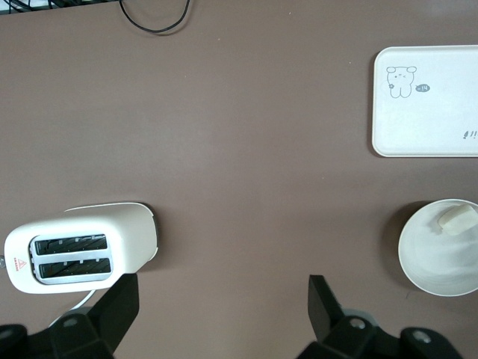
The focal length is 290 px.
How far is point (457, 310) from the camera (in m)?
0.623
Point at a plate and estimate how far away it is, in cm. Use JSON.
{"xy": [438, 261], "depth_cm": 61.5}
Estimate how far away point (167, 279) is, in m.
0.643
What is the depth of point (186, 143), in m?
0.620
